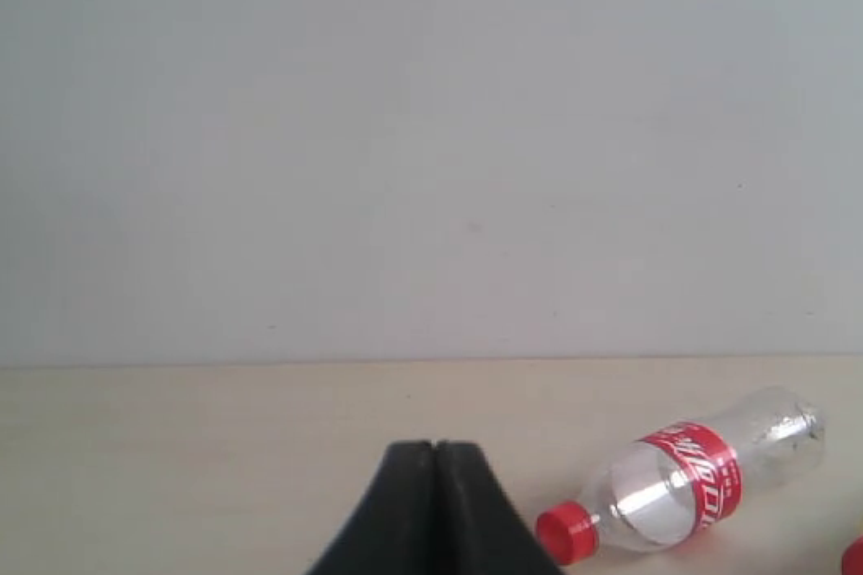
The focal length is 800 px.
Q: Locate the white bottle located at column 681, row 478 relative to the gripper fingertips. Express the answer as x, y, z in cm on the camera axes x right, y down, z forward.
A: (13.9, 7.7, 33.7)
